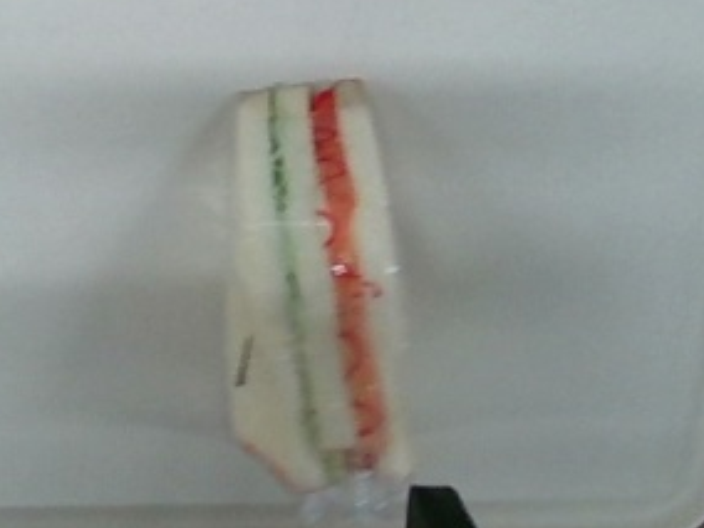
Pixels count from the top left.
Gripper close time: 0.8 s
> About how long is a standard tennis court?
A standard tennis court is about 23.8 metres long.
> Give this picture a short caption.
Wrapped sandwich in a white bin
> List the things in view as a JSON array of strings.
["wrapped sandwich", "white bin", "black object at the bottom edge"]
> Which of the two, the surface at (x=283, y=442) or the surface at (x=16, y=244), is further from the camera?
surface at (x=16, y=244)
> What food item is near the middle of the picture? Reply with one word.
Sandwich
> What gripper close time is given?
0.8 s
